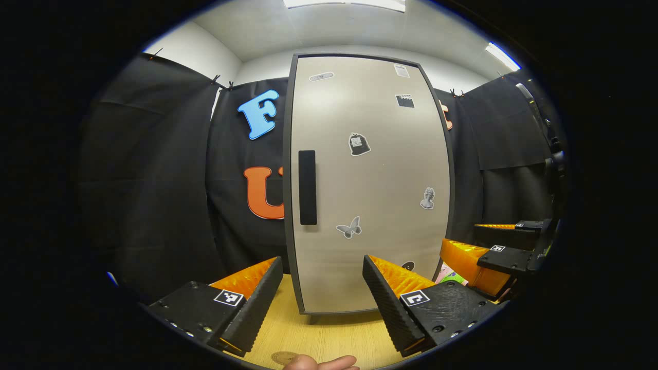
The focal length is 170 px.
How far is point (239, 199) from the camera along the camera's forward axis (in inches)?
29.51

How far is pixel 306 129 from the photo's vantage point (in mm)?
300

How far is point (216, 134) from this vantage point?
747mm

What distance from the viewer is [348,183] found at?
30.0 cm

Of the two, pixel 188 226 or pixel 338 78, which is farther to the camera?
pixel 188 226

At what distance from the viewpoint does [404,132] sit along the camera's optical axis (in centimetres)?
30.2

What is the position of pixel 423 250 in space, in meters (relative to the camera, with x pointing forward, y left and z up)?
(0.299, -0.216, -0.162)

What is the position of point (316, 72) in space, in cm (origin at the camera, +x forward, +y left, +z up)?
(30.4, 2.6, 31.0)

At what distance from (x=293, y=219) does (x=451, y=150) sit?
0.392 m

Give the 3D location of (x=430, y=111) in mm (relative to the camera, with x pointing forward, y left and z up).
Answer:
(302, -251, 208)

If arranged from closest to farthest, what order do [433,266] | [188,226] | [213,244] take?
[433,266], [188,226], [213,244]

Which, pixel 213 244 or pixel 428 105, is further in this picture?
pixel 213 244

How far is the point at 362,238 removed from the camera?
29.9 cm

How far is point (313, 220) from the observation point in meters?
0.289

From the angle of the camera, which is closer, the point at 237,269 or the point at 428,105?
the point at 428,105

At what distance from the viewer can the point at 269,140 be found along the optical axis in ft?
2.578

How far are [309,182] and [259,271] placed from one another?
203mm

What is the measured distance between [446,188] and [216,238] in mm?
1043

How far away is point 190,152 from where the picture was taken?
60.4cm

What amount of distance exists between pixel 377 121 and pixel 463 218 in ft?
3.350

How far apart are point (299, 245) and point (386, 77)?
1.580 ft

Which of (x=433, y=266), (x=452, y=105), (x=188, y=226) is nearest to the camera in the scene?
(x=433, y=266)

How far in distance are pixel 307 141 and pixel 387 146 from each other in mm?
156
